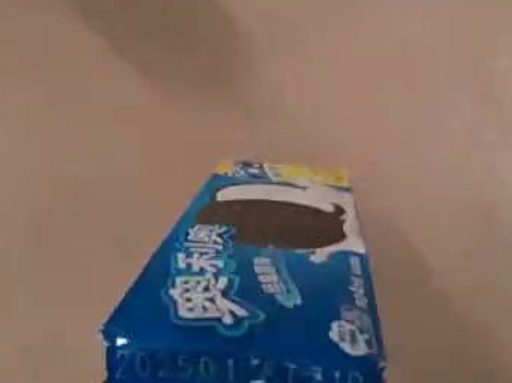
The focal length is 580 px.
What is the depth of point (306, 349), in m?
0.105
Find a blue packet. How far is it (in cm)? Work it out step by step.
Position in the image: (246, 349)
Edge pixels: (107, 348), (382, 348)
Size in the image = 382 - 107 = 275 px
Actual size ≈ 5.1 cm
Distance = focal length · actual size / size in the image = 580 · 5.1 / 275 = 10.8 cm
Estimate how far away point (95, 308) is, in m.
0.509
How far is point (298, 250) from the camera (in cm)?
14.4
